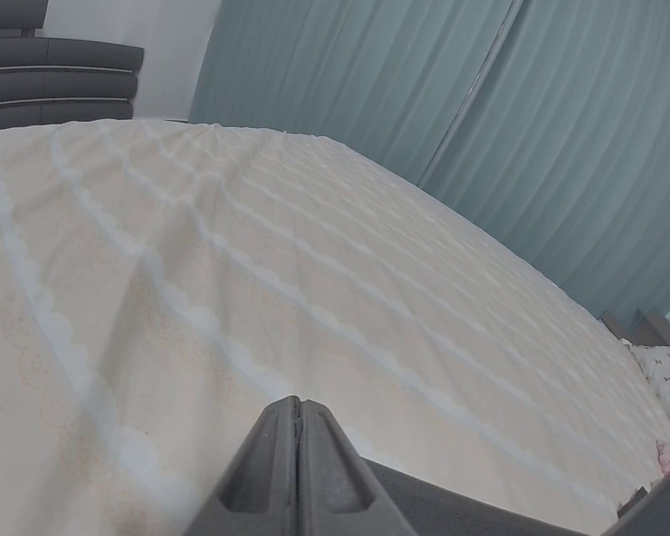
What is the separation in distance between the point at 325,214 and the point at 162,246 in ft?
0.795

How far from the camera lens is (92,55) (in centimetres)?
87.2

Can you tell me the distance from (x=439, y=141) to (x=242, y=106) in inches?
48.54

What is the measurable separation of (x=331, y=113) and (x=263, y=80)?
519 mm

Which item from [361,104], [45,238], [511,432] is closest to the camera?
[45,238]

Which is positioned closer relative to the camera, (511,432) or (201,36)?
(511,432)

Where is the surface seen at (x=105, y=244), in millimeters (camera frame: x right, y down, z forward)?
(-170, -18, 161)

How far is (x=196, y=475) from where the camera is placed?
0.297 feet

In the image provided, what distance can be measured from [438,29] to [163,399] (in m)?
1.648

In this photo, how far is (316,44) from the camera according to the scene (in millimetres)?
1264

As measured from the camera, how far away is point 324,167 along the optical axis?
61.4 centimetres

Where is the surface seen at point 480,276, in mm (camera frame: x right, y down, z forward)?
(278, 16, 497)

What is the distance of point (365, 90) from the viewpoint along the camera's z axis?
1.281 m

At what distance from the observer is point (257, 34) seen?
131.6 cm

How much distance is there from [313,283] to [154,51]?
1.955m

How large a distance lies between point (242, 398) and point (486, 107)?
1.484 metres

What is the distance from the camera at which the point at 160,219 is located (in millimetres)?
204

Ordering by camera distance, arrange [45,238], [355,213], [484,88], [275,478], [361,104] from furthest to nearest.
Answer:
[361,104], [484,88], [355,213], [45,238], [275,478]

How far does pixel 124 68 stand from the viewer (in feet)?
3.541

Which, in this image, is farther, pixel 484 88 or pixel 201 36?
pixel 201 36

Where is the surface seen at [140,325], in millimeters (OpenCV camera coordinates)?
(-107, 33, 127)

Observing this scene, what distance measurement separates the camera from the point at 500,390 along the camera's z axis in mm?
244

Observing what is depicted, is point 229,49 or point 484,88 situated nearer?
point 484,88
